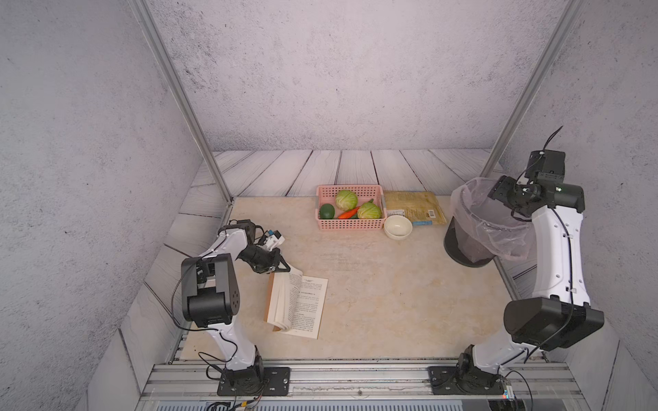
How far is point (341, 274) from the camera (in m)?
0.975
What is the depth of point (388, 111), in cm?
95.3
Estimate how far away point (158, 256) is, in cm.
78.3
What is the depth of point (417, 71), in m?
0.855
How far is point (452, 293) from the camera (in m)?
0.923
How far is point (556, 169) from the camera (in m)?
0.542
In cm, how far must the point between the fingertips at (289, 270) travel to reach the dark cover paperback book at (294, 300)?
10.9
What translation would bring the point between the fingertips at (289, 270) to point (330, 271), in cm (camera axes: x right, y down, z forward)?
14.2, 2.2, 8.5
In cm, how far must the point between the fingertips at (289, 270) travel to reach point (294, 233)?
23.1
